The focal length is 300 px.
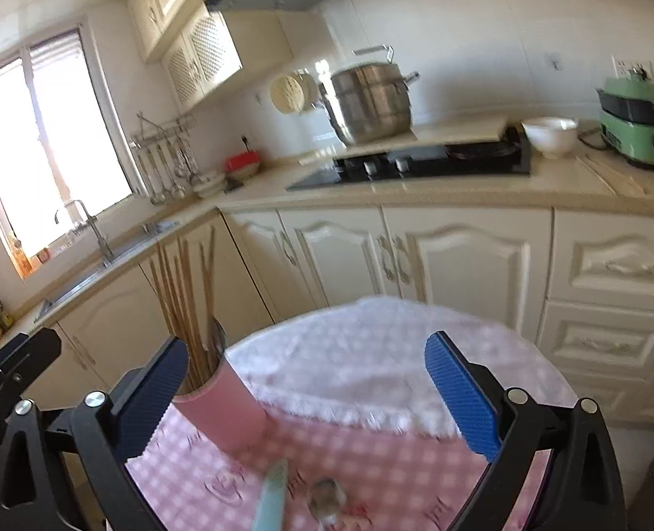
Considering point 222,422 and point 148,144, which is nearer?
point 222,422

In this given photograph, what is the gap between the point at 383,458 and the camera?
24.3cm

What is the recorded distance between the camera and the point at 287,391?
354 millimetres

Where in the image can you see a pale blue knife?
(269,513)

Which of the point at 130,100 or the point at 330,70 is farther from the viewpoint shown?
the point at 130,100

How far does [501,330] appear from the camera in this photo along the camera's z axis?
0.32 m

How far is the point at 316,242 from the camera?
943 millimetres

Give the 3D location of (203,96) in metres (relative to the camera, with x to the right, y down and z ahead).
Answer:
(-0.640, -0.891, 1.275)

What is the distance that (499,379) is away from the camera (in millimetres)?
267

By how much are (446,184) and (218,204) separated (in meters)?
0.99

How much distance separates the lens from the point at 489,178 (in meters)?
0.53

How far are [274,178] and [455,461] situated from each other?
133.7cm

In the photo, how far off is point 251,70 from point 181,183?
0.81 metres

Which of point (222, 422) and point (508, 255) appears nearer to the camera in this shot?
point (222, 422)

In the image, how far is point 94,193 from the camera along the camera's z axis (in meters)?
1.29

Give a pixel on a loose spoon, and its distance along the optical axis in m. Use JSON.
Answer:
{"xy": [326, 501], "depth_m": 0.213}

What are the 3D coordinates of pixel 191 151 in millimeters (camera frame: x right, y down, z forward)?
(-836, -706, 1599)

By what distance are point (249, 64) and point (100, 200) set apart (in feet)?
3.77

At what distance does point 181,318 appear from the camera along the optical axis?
0.30 meters
